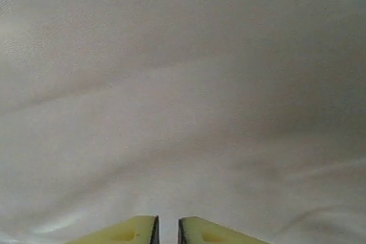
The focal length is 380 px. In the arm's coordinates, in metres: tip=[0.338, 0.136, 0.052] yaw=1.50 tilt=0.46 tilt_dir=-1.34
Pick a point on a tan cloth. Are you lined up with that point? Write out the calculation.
Tan cloth: at (194, 61)
Spot straight below the gripper: (217, 145)
Error right in the image ≈ -0.009 m
Error up in the image ≈ 0.029 m
Image right, in the arm's axes = (cos(yaw), sin(yaw)) = (cos(1.50), sin(1.50)) = (0.071, 0.997)
Image up, in the arm's axes = (-sin(yaw), cos(yaw)) = (-0.997, 0.071)
Move = error right × image right + error up × image up = -0.009 × (0.071, 0.997) + 0.029 × (-0.997, 0.071) = (-0.030, -0.007) m
Goal = tip + move = (0.338, 0.136) + (-0.030, -0.007) = (0.308, 0.129) m
Length of the move = √((-0.030)² + (-0.007)²) = 0.031 m
Lined up (within 0.02 m)? 0.031 ≥ 0.02, so no
